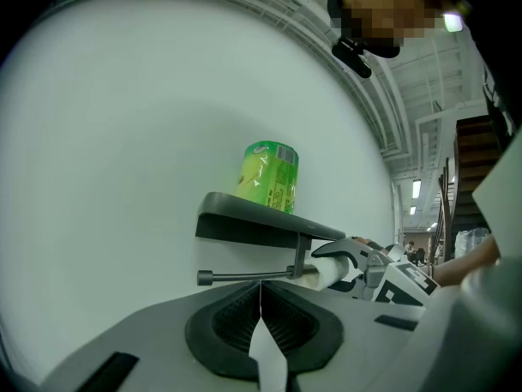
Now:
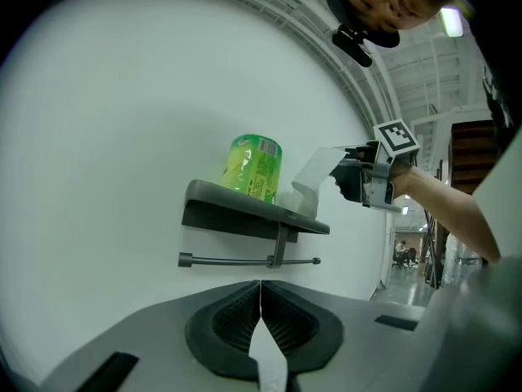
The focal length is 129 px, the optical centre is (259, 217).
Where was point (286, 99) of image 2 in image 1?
[295, 103]
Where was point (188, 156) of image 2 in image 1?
[200, 165]
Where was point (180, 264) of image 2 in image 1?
[200, 283]
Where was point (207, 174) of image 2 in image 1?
[220, 183]
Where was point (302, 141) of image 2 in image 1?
[313, 146]
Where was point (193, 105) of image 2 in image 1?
[203, 111]
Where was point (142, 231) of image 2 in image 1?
[155, 244]
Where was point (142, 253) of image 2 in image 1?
[155, 267]
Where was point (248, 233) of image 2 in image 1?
[263, 243]
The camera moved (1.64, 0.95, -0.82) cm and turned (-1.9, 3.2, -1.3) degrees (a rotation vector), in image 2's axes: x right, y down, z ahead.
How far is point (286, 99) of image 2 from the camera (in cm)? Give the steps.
Same point in image 1: (295, 103)
Lens distortion: too large to triangulate
Estimated depth: about 33.1 cm
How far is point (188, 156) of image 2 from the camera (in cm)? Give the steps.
Same point in image 1: (200, 165)
Lens distortion: too large to triangulate
Estimated depth: about 19.2 cm
